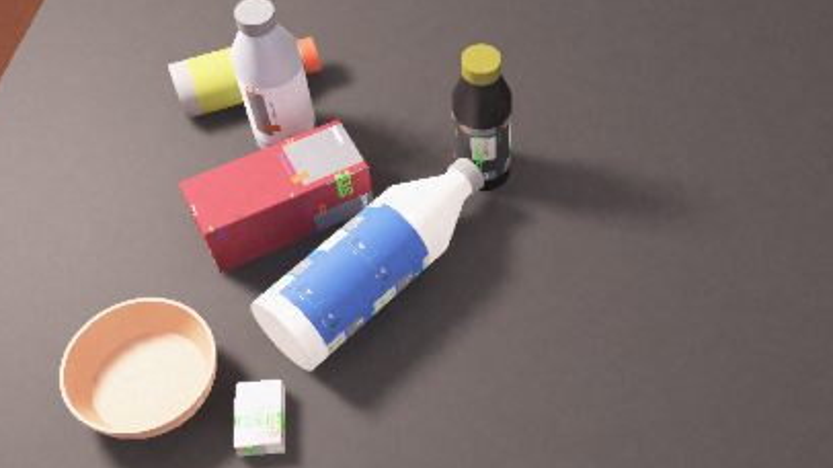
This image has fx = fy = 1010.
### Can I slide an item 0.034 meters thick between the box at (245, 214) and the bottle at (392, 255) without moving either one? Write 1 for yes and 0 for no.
0

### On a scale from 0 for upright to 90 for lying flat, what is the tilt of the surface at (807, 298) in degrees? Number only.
90

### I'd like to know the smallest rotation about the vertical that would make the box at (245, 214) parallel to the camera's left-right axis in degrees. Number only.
26

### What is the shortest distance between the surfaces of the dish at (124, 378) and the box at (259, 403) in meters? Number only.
0.016

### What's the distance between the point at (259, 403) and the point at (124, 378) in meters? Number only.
0.110

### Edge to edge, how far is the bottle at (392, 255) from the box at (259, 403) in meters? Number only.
0.020

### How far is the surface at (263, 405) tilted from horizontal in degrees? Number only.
0

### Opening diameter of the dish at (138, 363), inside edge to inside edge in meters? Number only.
0.105

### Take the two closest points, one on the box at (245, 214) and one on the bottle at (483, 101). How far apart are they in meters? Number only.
0.076

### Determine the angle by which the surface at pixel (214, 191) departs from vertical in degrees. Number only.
90

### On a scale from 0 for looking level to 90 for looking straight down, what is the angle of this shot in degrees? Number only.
55

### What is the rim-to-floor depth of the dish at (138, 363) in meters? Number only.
0.030

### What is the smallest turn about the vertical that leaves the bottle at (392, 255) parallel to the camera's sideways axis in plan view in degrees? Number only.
46

